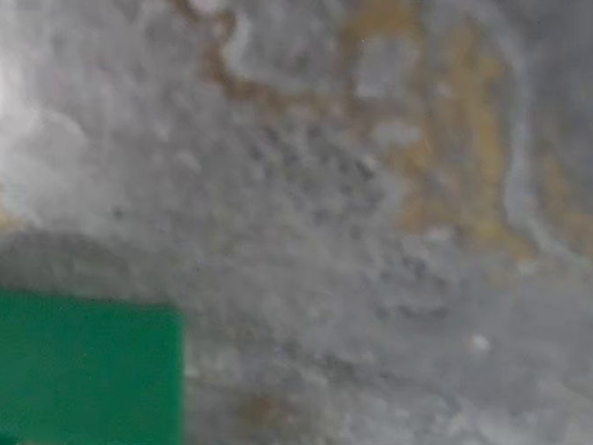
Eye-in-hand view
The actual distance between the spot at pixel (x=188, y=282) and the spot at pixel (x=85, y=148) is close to 22 mm.
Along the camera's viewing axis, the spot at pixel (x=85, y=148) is 61 mm out.
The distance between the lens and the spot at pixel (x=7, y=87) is 55 mm.
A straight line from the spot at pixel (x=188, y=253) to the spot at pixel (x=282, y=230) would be 11 mm long.
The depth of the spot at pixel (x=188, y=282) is 75 mm.
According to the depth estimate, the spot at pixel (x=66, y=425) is 63 mm from the camera.
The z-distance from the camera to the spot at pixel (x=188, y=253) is 72 mm.
